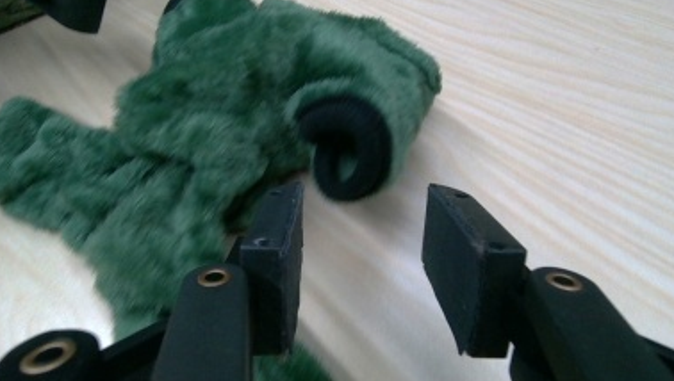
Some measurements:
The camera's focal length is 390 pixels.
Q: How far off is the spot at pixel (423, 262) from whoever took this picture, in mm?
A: 108 mm, roughly.
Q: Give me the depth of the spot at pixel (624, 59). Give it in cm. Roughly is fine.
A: Depth: 23 cm.
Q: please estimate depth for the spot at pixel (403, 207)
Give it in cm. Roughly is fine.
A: Looks like 18 cm.
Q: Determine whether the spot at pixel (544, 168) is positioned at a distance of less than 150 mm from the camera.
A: No.
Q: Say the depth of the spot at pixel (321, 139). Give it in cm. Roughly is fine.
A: Depth: 15 cm.
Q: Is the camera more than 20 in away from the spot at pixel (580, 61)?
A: No.
